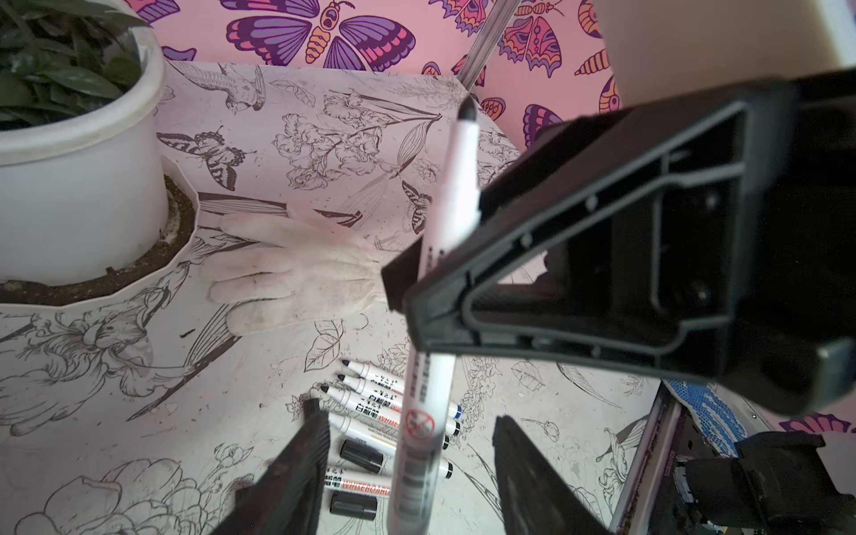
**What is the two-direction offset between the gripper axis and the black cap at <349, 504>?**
4.9 cm to the left and 16.8 cm down

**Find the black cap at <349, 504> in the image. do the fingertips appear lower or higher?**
higher

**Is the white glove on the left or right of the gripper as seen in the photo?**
left

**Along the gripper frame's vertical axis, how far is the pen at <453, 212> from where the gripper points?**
6.5 cm up

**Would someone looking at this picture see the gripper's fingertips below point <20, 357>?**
yes

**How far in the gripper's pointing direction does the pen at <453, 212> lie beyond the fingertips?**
0.9 cm

